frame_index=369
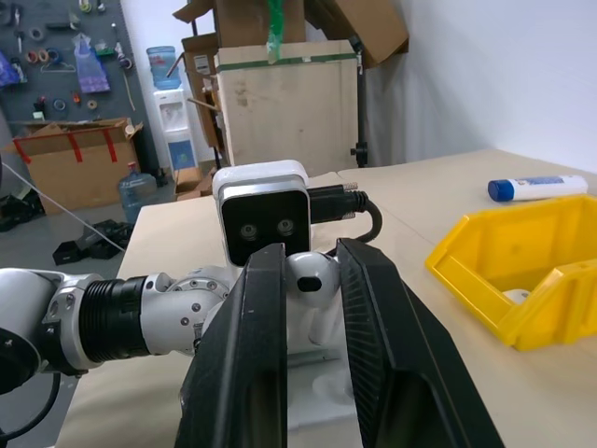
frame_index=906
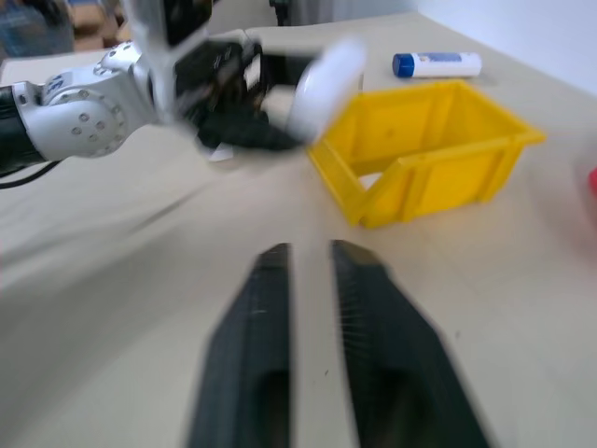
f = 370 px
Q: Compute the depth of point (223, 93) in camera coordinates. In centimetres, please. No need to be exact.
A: Maybe 24 centimetres.
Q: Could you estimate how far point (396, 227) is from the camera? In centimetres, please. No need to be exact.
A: 32 centimetres.
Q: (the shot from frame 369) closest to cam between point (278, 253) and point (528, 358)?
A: point (278, 253)
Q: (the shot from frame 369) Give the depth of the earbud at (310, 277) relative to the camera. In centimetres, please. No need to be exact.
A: 10 centimetres or so.
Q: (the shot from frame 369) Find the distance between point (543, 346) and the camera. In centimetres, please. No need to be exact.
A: It's 28 centimetres away.
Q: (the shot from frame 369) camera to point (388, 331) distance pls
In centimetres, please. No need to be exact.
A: It's about 6 centimetres away.
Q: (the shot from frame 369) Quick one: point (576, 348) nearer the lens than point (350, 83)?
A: yes
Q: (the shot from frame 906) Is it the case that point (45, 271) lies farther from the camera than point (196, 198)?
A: no
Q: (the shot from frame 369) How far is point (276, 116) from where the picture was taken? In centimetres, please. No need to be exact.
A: It's 115 centimetres away.
